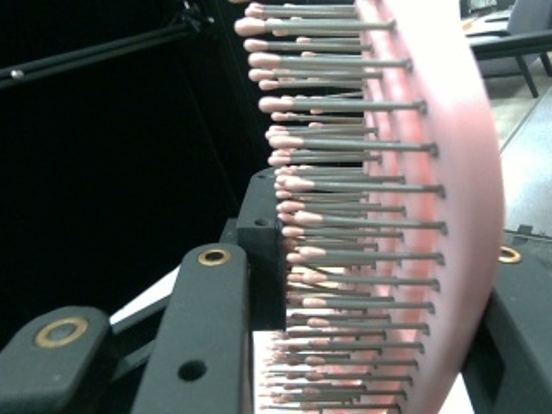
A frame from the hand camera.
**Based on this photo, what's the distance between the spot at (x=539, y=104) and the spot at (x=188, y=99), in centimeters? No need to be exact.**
252 cm

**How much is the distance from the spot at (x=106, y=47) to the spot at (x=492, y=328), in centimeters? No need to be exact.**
123 cm

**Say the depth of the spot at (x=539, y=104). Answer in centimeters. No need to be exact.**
251 cm

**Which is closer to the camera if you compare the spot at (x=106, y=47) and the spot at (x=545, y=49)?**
the spot at (x=545, y=49)

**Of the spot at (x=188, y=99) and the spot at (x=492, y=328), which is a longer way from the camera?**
the spot at (x=188, y=99)

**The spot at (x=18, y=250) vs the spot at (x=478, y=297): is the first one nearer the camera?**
no

